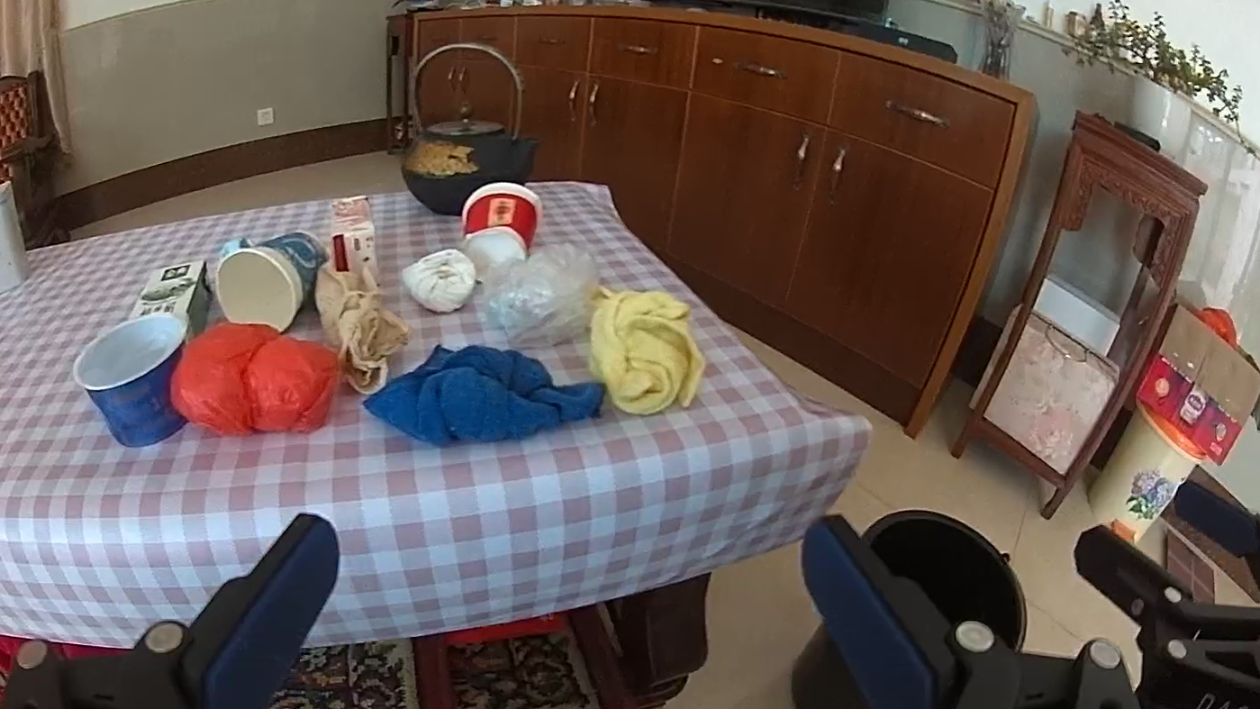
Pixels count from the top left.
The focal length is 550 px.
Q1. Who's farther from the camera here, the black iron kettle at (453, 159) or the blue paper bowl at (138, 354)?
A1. The black iron kettle.

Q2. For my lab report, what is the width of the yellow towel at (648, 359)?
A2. 6.6 centimeters.

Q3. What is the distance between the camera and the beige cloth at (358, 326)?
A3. 30.8 centimeters.

